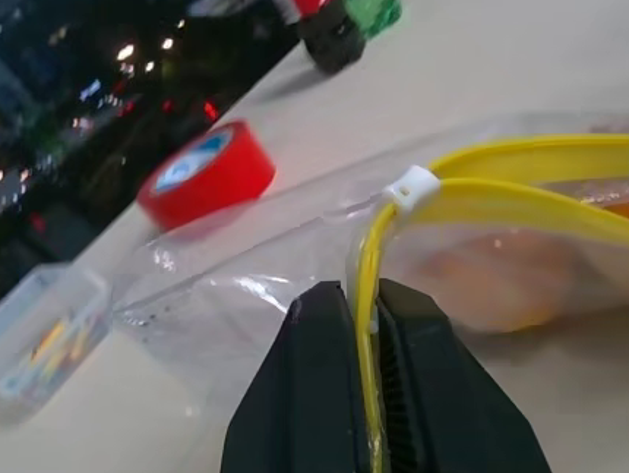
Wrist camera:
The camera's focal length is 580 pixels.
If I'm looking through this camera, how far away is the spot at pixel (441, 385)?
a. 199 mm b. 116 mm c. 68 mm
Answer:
c
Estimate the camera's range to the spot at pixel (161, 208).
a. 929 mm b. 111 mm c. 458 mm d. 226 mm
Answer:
c
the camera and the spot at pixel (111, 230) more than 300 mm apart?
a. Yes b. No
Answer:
a
